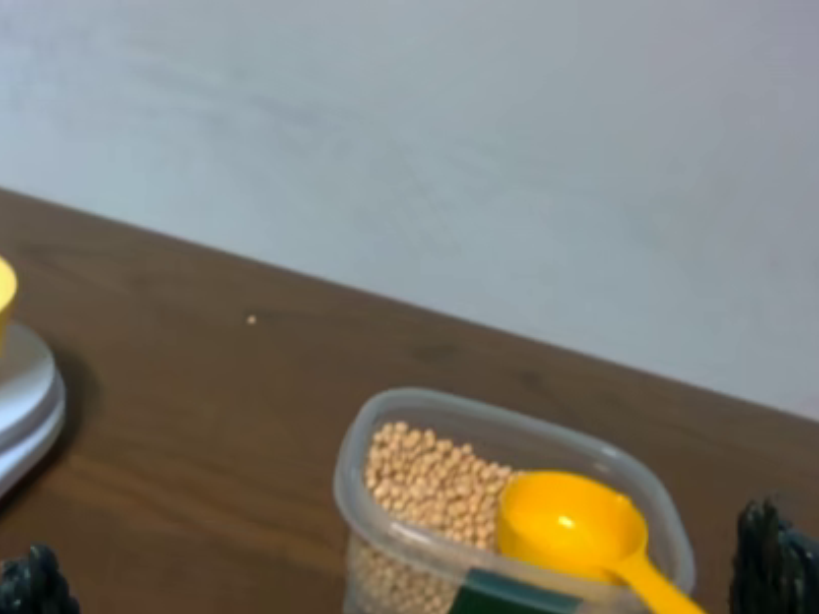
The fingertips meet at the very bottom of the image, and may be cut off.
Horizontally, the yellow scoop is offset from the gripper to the right.
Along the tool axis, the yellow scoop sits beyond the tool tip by 6.8in.
